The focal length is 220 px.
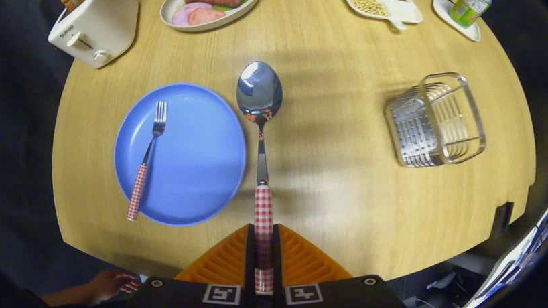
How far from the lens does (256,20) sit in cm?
30.3

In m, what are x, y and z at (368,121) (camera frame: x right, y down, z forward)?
(0.125, -0.047, 0.268)

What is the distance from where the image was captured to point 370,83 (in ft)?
0.894

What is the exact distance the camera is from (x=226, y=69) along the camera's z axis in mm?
297

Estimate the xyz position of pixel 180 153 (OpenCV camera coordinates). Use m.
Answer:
(-0.129, 0.001, 0.284)

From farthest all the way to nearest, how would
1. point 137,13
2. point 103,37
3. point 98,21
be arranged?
point 137,13 → point 103,37 → point 98,21

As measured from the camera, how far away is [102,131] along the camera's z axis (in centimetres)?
30.9

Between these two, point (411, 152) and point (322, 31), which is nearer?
point (411, 152)

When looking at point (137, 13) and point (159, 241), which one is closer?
point (159, 241)

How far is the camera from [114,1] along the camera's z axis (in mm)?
231

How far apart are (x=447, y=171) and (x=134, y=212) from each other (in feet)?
1.454

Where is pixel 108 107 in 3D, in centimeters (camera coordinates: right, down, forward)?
(-30.4, -9.3, 31.3)

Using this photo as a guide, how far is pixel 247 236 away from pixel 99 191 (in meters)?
0.345

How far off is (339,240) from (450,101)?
0.248 metres

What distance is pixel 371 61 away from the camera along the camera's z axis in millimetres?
275

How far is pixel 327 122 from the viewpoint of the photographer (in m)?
0.273

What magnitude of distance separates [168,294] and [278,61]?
0.317 m

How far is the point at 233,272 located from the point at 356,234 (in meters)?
0.216

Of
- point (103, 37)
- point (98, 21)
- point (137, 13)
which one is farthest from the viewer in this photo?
point (137, 13)

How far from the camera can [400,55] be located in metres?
0.271

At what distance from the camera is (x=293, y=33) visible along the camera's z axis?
29.3 centimetres

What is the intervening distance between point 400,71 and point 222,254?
1.114 ft

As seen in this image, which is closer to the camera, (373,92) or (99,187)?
(373,92)
